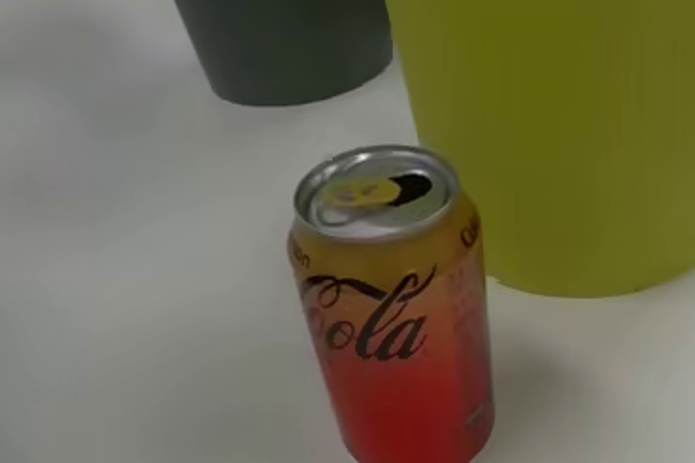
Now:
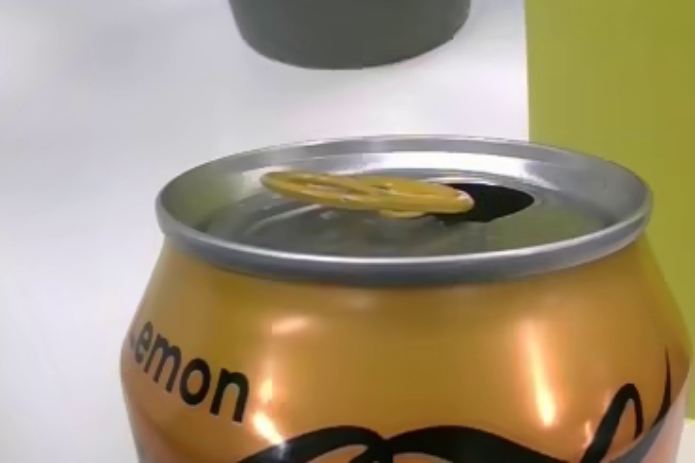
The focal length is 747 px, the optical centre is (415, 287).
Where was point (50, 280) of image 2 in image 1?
[75, 269]
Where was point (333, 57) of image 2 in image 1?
[283, 97]
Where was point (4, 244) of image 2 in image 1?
[39, 250]
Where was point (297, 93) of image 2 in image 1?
[258, 127]
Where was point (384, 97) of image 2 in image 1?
[326, 121]
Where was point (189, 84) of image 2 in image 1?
[172, 131]
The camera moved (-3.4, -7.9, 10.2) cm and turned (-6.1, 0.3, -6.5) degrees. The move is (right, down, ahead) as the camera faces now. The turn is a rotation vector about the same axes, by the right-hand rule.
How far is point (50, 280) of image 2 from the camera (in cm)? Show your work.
Same point in image 1: (75, 269)
Lens distortion: small
Without the rotation = (75, 269) rotated by (6.1, -0.3, 6.5) degrees = (75, 150)
Shift in y = 150 - 280 = -130 px
Pixels from centre = 150 - 287 = -137 px
Depth = (focal length * move down - pixels from centre * move ahead) / shift = (747 * (-7.9) - (-137) * 10.2) / (-130) = (-5901.3 - (-1397.4)) / (-130) = -4503.9 / (-130) = 34.6 cm
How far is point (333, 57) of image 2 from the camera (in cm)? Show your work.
Same point in image 1: (283, 97)
Lens distortion: small
Without the rotation = (283, 97) rotated by (6.1, -0.3, 6.5) degrees = (302, -5)
Shift in y = -5 - 57 = -62 px
Pixels from centre = -5 - 287 = -292 px
Depth = (focal length * move down - pixels from centre * move ahead) / shift = (747 * (-7.9) - (-292) * 10.2) / (-62) = (-5901.3 - (-2978.4)) / (-62) = -2922.9 / (-62) = 47.1 cm
